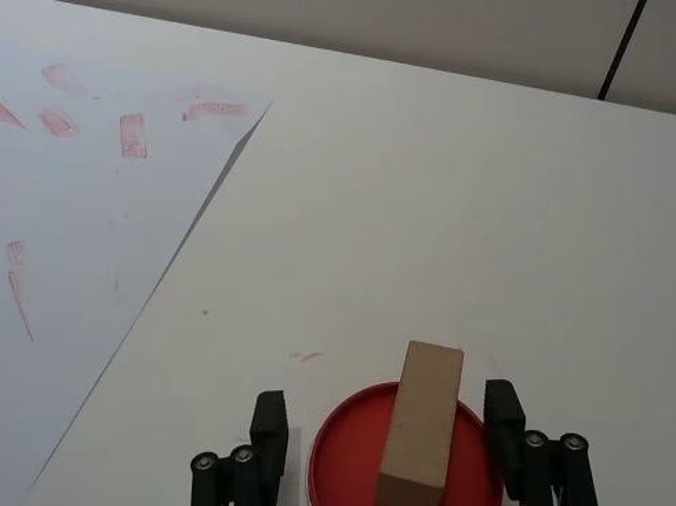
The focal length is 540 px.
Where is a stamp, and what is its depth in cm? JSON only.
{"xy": [421, 432], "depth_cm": 15.4}
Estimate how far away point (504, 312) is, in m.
0.242
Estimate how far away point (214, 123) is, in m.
0.308
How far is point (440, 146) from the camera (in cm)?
31.4
